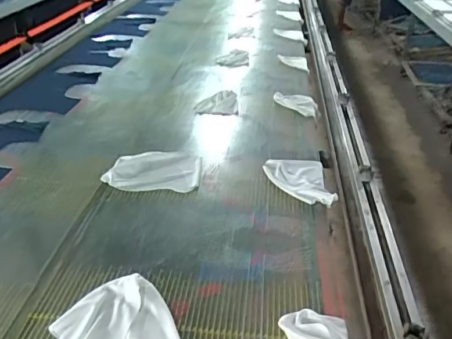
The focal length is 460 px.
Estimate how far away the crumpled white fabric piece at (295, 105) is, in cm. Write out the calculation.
Opposite edges: (272, 98), (318, 109)
Actual size ≈ 16.2 cm
Size in pixels = √((318 - 272)² + (109 - 98)²) = 47 px
Depth = focal length × actual size / size in pixels = 460 × 16.2 / 47 = 158.6 cm
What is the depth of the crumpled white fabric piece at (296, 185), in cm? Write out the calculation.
Opposite edges: (262, 166), (338, 199)
Actual size ≈ 21.0 cm
Size in pixels = √((338 - 262)² + (199 - 166)²) = 83 px
Depth = focal length × actual size / size in pixels = 460 × 21.0 / 83 = 116.4 cm
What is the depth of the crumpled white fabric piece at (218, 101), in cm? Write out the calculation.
Opposite edges: (194, 107), (238, 107)
Actual size ≈ 15.2 cm
Size in pixels = 238 - 194 = 44 px
Depth = focal length × actual size / size in pixels = 460 × 15.2 / 44 = 158.9 cm
